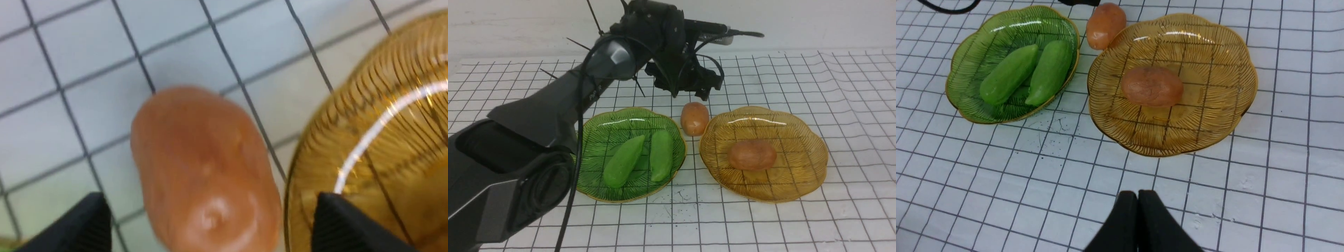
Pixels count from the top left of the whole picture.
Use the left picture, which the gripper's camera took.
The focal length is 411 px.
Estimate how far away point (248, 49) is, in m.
0.243
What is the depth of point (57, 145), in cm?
22.8
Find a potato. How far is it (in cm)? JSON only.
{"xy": [203, 178], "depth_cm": 17.2}
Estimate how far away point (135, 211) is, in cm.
22.4
